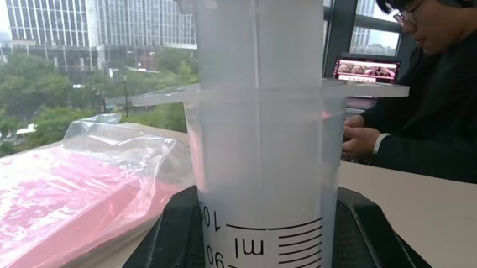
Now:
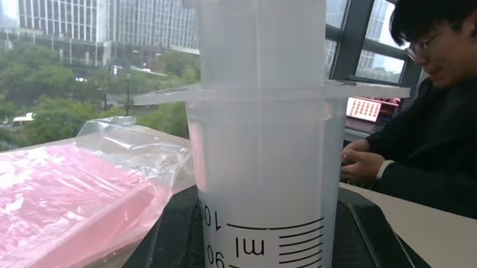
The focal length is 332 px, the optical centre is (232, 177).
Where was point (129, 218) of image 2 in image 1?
[115, 212]
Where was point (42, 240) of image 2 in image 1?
[25, 241]
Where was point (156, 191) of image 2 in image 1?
[142, 184]
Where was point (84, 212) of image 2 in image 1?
[69, 211]
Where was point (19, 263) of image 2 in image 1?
[1, 264]
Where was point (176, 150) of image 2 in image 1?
[160, 142]
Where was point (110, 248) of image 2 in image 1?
[94, 243]
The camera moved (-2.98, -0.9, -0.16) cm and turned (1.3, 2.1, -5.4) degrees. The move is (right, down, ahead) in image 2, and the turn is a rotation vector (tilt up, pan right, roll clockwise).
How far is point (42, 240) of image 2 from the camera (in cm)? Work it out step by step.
Same point in image 1: (25, 241)
Lens distortion: small
With the camera's turn undone = (25, 241) rotated by (-1.3, -2.1, 5.4) degrees = (1, 230)
Shift in x = 1 - 42 = -41 px
Pixels from centre = 1 - 232 = -231 px
Depth = (focal length * move right - pixels from centre * move ahead) / shift = (332 * (-2.98) - (-231) * (-0.16)) / (-41) = (-989.36 - 36.96) / (-41) = -1026.32 / (-41) = 25.0 cm
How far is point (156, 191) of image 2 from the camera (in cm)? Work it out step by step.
Same point in image 1: (142, 184)
Lens distortion: small
With the camera's turn undone = (142, 184) rotated by (-1.3, -2.1, 5.4) degrees = (128, 182)
Shift in x = 128 - 156 = -28 px
Pixels from centre = 128 - 232 = -104 px
Depth = (focal length * move right - pixels from centre * move ahead) / shift = (332 * (-2.98) - (-104) * (-0.16)) / (-28) = (-989.36 - 16.64) / (-28) = -1006 / (-28) = 35.9 cm
